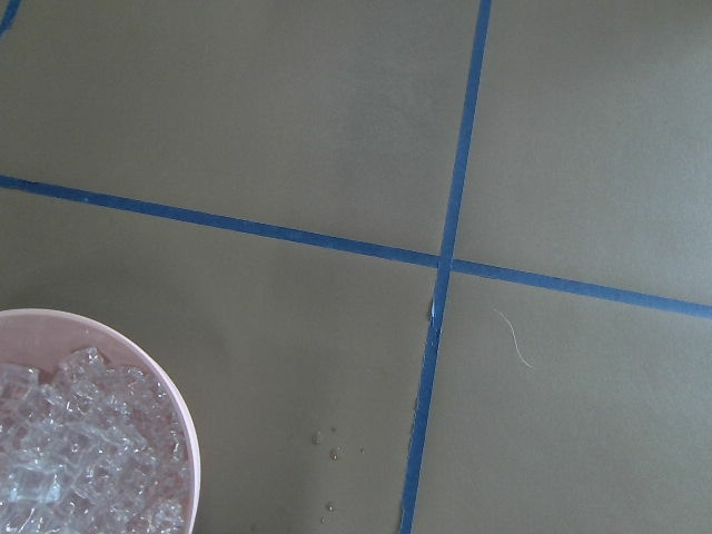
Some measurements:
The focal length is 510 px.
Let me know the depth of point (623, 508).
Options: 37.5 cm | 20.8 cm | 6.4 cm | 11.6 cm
37.5 cm
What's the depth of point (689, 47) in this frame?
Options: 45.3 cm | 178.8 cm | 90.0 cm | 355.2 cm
45.3 cm
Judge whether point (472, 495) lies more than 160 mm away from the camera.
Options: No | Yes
Yes
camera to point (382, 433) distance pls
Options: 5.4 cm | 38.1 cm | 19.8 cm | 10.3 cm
38.1 cm
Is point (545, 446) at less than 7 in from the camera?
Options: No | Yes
No
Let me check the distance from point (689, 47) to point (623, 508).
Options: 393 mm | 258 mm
393 mm
